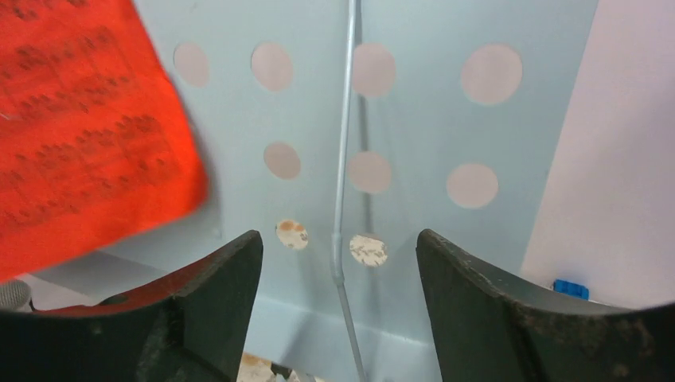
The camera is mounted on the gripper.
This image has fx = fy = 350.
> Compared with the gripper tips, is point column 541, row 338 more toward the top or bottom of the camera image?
Point column 541, row 338 is nearer the bottom of the camera image than the gripper tips.
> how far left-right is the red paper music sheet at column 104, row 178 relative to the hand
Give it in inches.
Approximately 4.8 inches to the left.
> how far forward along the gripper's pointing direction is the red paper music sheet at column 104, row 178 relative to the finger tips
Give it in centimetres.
Close to 3.8 centimetres.
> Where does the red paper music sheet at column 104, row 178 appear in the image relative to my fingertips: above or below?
In the image, the red paper music sheet at column 104, row 178 is above the fingertips.
